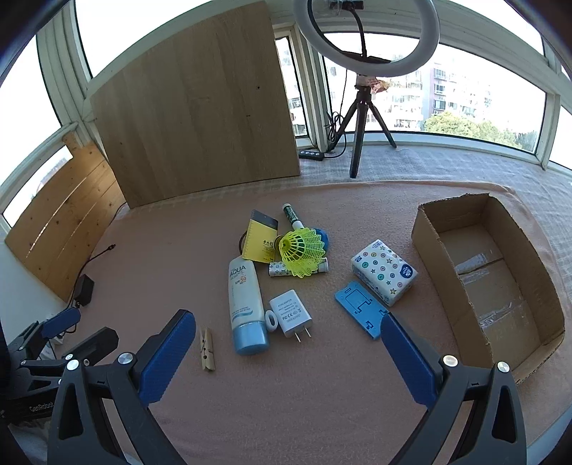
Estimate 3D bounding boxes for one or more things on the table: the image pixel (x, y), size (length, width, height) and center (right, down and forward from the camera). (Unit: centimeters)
1. white power adapter: [292, 316]; [5.6, 3.5, 2.3]; [0.8, 10.0, 24.7] cm
2. white ring: [271, 320]; [2.2, 1.4, 2.6]; [-1.7, 10.8, 24.5] cm

